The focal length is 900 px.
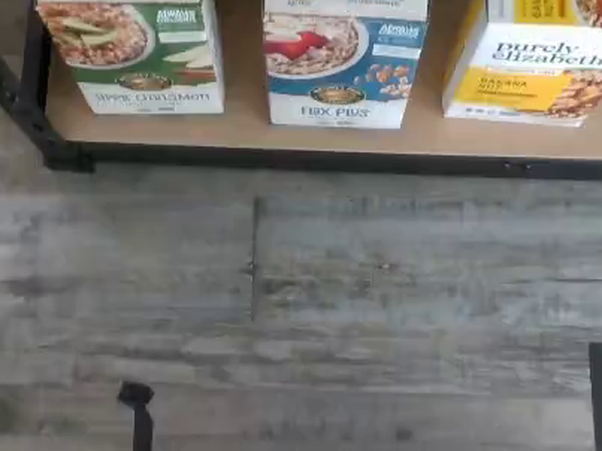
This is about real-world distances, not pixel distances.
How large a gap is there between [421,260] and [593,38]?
29.9 cm

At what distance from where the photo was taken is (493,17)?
689 mm

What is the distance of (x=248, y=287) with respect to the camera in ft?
3.012

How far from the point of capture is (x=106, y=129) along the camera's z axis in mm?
877

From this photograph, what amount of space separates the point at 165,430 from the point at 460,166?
15.65 inches

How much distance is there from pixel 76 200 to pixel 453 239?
0.393 m

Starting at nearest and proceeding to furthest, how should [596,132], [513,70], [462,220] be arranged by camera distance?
[513,70], [596,132], [462,220]

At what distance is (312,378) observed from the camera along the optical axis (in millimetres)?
896

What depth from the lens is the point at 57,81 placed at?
88.9 cm

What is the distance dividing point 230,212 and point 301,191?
0.076m

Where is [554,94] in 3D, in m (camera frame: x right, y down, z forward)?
(0.222, -0.114, 0.802)

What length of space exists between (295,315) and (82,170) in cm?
26.7

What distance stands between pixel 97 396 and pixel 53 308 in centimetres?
10.2

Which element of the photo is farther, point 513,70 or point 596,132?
point 596,132

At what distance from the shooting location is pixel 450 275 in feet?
3.012

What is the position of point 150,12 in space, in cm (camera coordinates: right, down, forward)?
(-11.3, -15.9, 69.2)

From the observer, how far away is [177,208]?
93.9cm

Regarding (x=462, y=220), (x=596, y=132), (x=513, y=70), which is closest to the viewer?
(x=513, y=70)

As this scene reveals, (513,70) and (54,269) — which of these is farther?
(54,269)

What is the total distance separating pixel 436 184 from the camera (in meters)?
0.941

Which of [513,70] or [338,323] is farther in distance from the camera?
[338,323]

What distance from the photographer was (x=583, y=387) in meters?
0.891

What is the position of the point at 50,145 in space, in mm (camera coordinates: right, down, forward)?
(-242, -76, 878)
